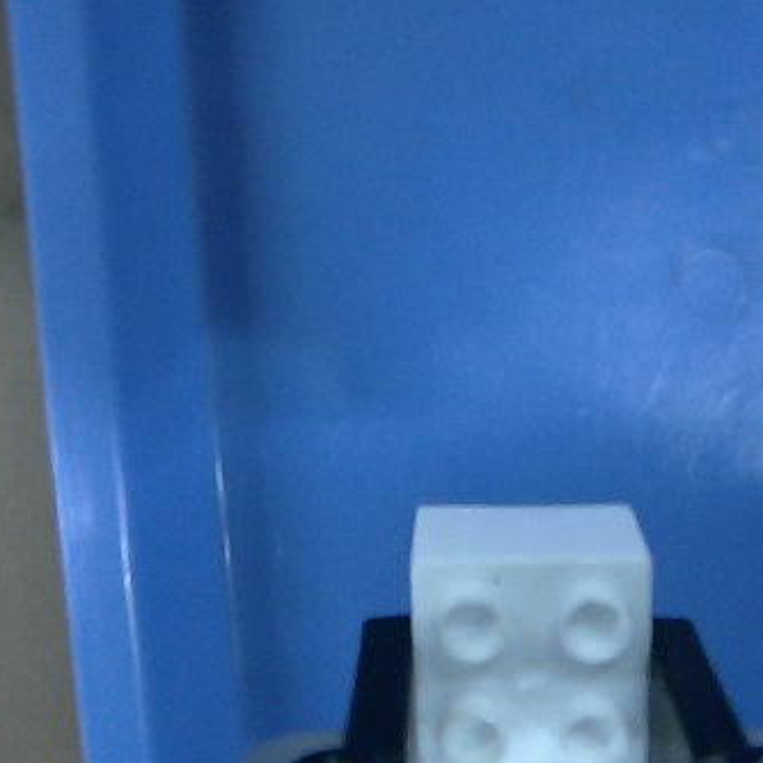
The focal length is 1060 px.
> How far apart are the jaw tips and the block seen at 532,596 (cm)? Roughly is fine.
2 centimeters
